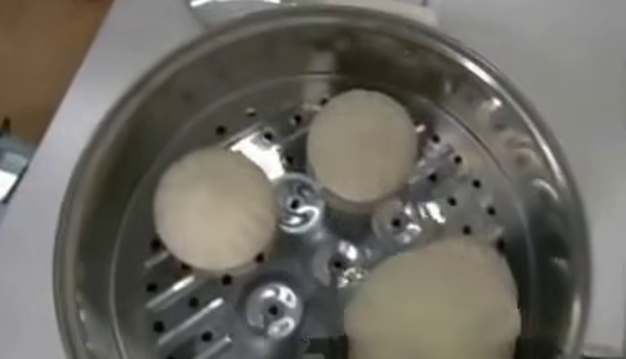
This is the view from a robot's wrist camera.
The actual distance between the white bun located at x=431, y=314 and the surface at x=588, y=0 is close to 59.2 cm.
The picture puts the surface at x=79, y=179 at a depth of 31.2 cm.
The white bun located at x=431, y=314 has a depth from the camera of 22.0 cm.
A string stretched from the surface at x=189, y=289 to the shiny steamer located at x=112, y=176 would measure 8.3 cm.
